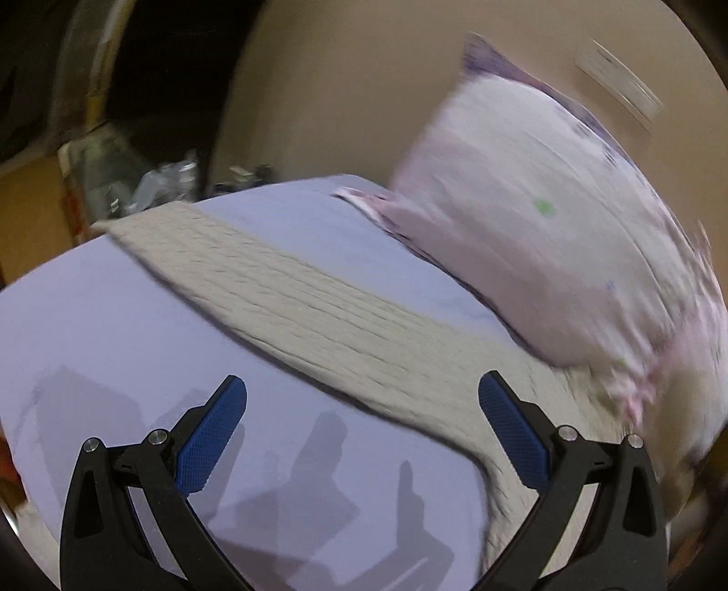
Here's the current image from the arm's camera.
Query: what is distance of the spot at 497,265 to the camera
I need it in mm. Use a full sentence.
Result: The spot at 497,265 appears at a camera distance of 258 millimetres.
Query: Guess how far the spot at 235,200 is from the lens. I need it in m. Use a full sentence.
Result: The distance between the lens and the spot at 235,200 is 0.216 metres.
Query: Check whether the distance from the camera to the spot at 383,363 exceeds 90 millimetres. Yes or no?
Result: Yes
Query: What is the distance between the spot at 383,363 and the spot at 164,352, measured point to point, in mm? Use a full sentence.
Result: The direct distance between the spot at 383,363 and the spot at 164,352 works out to 117 millimetres.
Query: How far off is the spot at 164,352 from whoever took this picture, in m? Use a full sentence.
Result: The z-distance from the camera to the spot at 164,352 is 0.108 metres.
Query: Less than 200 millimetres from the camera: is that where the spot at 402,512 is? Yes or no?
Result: Yes
